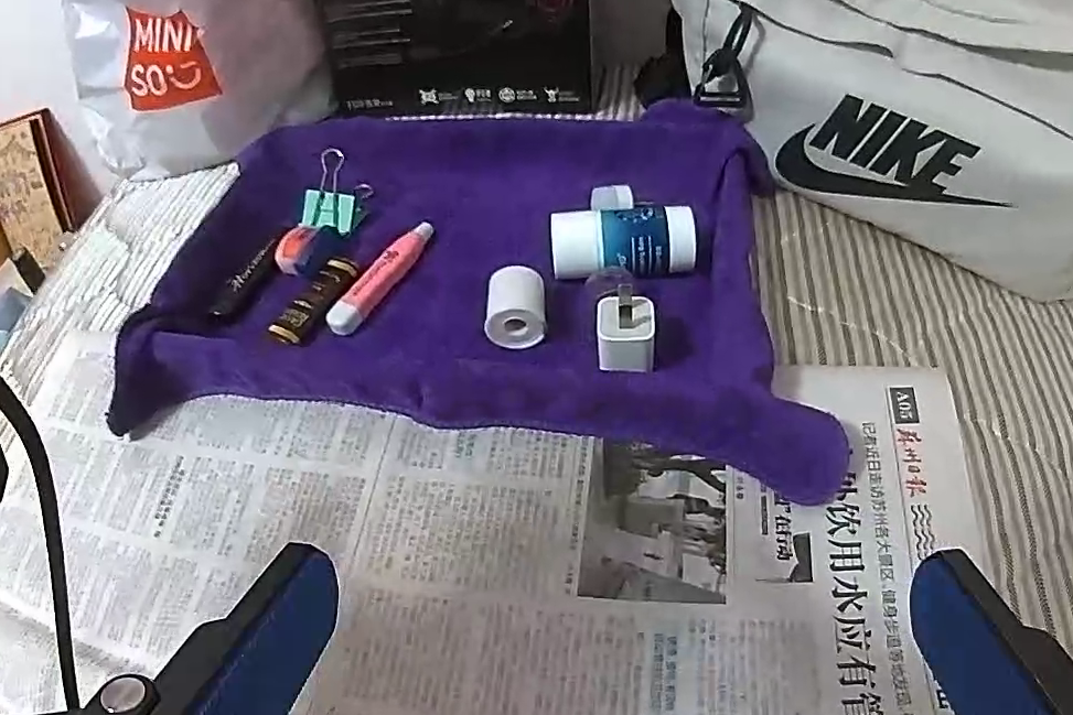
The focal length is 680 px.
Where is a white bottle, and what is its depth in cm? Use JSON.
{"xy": [623, 242], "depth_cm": 34.5}
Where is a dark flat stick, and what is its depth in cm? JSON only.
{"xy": [245, 283], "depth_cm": 36.0}
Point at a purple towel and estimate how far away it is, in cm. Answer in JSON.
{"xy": [458, 369], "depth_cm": 29.0}
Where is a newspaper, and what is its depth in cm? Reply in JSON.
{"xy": [502, 711], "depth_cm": 22.7}
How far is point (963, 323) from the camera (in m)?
0.36
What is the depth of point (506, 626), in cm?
25.2
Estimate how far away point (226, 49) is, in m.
0.38
